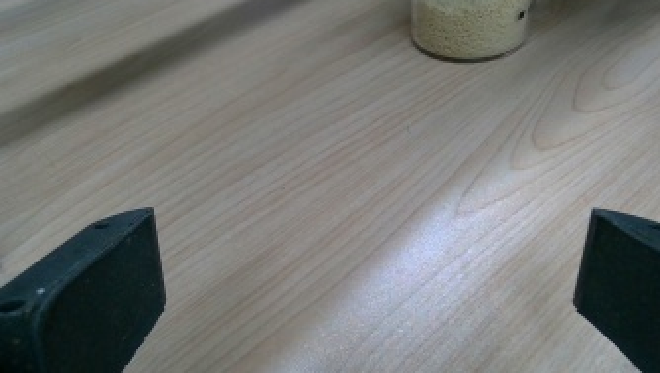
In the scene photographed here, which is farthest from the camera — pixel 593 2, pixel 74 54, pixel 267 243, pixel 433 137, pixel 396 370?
pixel 74 54

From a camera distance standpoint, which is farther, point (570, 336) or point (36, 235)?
point (36, 235)

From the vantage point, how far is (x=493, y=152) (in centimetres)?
16.5

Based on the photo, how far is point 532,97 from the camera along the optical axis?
18.6 cm

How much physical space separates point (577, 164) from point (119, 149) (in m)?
0.194

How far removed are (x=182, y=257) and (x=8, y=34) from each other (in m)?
0.288

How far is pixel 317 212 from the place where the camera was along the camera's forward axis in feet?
0.512

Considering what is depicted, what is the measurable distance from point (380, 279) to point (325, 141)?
7.2cm

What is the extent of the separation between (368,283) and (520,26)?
0.149m

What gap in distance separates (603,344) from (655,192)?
63mm

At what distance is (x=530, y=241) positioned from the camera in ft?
0.447

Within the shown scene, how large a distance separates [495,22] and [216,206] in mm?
148

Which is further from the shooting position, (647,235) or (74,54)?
(74,54)

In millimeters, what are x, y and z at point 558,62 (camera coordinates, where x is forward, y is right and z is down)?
(202, 106, -58)

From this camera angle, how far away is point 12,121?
0.231 meters

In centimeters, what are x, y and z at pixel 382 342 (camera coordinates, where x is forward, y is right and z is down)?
(11.9, 1.5, 4.4)

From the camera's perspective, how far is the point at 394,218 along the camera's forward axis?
149 mm

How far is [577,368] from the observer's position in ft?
0.358

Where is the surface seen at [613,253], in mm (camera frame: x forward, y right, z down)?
(79, 53, 13)

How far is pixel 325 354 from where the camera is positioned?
119mm

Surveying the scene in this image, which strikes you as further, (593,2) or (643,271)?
(593,2)

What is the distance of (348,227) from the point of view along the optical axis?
14.9 cm

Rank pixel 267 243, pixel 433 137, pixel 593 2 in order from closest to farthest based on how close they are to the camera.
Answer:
pixel 267 243 → pixel 433 137 → pixel 593 2
